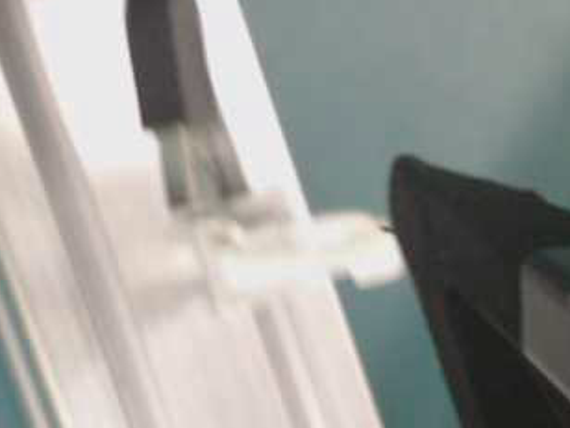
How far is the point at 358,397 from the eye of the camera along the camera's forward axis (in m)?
0.22

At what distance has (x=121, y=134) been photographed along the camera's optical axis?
20.1 centimetres

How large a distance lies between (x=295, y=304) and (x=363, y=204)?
0.161ft

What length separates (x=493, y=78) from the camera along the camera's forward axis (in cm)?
27.7

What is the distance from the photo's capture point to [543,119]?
11.17 inches

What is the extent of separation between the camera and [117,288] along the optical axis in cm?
20.1

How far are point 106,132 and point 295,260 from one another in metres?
0.04

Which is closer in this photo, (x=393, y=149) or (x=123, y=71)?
(x=123, y=71)

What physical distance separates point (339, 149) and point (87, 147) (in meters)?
0.07

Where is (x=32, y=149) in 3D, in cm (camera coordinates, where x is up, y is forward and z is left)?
(1.1, 19.3, 4.2)

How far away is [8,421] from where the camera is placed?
0.725 ft

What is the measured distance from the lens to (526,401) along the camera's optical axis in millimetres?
136

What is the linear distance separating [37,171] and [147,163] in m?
0.02

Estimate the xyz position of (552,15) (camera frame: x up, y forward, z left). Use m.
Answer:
(0.048, 0.286, -0.065)

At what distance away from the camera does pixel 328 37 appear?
0.842ft

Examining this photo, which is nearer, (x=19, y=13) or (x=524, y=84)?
(x=19, y=13)

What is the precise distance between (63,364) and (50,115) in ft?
0.14

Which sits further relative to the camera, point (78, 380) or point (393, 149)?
point (393, 149)

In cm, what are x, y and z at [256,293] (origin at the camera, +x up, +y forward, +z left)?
(-1.4, 21.2, 0.5)

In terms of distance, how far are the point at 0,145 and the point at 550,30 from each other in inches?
5.87

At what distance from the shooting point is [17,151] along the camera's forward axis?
7.57 inches
